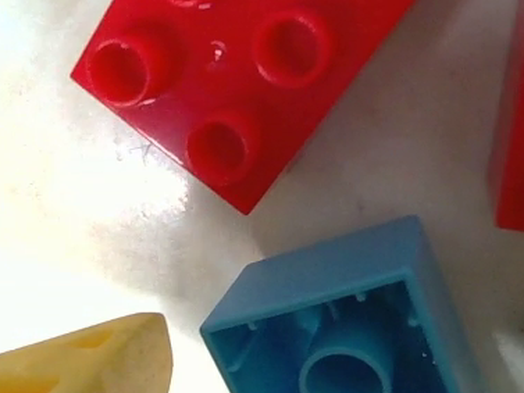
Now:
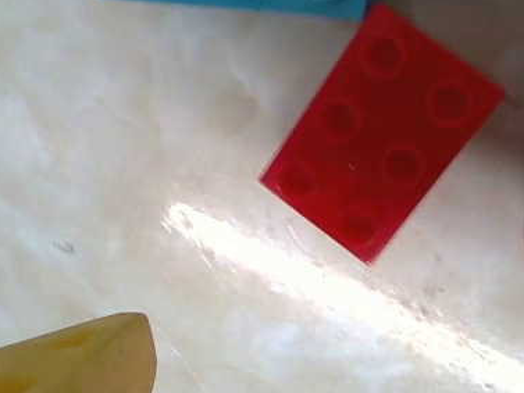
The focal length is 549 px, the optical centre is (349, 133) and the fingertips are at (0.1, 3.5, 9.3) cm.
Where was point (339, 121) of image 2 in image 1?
out of view
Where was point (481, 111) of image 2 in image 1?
out of view
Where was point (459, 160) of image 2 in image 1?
[391, 46]
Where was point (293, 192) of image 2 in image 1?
[119, 91]
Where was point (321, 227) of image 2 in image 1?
[164, 149]
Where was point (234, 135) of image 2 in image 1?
[62, 18]
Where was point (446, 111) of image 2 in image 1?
out of view
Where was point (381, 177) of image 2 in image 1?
[257, 67]
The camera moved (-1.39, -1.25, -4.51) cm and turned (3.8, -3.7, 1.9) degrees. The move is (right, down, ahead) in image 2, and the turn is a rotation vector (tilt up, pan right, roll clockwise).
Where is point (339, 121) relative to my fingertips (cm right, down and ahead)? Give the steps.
Match in image 1: out of view, so can't triangulate
Estimated depth ~ 11.6 cm
Right of the camera = (x - centre x) * depth / focal length = (339 - 349) * 11.6 / 549 = -0.2 cm
Down from the camera = (y - centre y) * depth / focal length = (121 - 133) * 11.6 / 549 = -0.3 cm
From the fingertips = (right, down, depth) - fingertips = (-0.2, -0.3, 11.6) - (0.1, 3.5, 9.3) = (-0.3, -3.8, 2.3) cm
Between the fingers? no
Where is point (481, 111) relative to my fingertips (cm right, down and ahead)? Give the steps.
Match in image 1: out of view, so can't triangulate
Estimated depth ~ 10.9 cm
Right of the camera = (x - centre x) * depth / focal length = (481 - 349) * 10.9 / 549 = 2.6 cm
Down from the camera = (y - centre y) * depth / focal length = (111 - 133) * 10.9 / 549 = -0.4 cm
From the fingertips = (right, down, depth) - fingertips = (2.6, -0.4, 10.9) - (0.1, 3.5, 9.3) = (2.5, -3.9, 1.6) cm
Between the fingers? no
